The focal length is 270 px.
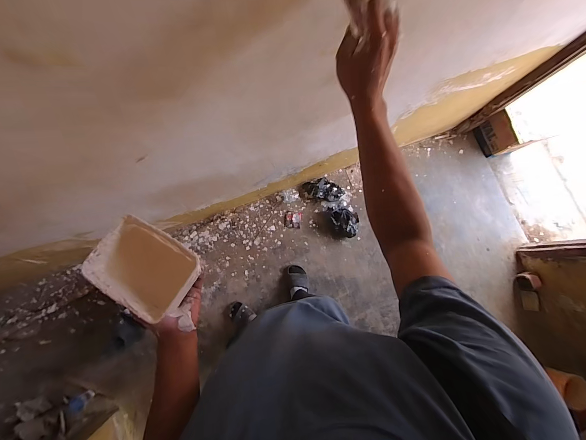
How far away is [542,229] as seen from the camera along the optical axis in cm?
168.5

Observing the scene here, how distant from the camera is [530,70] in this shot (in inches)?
43.64

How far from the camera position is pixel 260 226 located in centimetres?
147.7

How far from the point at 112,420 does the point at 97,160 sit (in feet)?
4.002

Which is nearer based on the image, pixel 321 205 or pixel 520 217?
pixel 321 205

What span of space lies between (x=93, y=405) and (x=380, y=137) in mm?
1630

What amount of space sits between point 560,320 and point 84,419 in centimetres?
237.9

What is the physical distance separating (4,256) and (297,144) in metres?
1.053

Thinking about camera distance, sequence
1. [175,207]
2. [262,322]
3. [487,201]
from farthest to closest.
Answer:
[487,201] → [175,207] → [262,322]

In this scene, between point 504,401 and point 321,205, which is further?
point 321,205

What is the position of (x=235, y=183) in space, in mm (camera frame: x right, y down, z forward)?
(-242, -151, 1112)

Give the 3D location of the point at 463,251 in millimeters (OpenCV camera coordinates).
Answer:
(984, 181, 1538)

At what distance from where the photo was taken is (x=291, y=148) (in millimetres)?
1000

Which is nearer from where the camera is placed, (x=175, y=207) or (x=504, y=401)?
(x=504, y=401)

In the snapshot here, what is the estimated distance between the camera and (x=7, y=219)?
77.9 cm

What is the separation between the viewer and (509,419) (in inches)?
7.64

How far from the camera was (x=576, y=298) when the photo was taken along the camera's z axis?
1.312 metres

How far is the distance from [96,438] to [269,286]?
0.917 metres

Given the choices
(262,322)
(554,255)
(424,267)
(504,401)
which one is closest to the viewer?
(504,401)

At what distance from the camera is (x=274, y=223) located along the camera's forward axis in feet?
4.879

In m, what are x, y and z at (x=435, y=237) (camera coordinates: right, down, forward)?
(0.836, 0.103, 1.565)

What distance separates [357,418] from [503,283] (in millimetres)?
1749

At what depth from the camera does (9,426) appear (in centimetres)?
112.2
